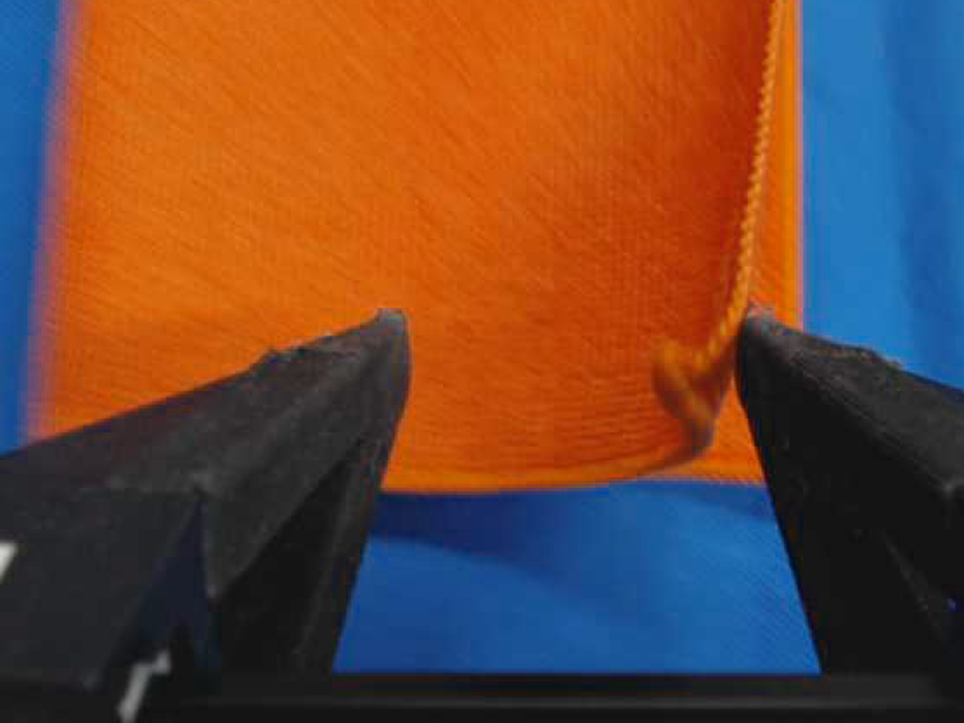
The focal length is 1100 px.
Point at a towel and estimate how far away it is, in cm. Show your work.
Location: (431, 153)
Endpoints: (56, 192), (798, 192)
Span in the image = 798 − 56 = 742 px
Actual span ≈ 14.3 cm
Distance = focal length × actual span ÷ span in the image = 1100 × 14.3 ÷ 742 = 21.2 cm
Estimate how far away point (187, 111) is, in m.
0.21
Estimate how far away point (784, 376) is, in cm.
13.0
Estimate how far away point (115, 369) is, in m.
0.20
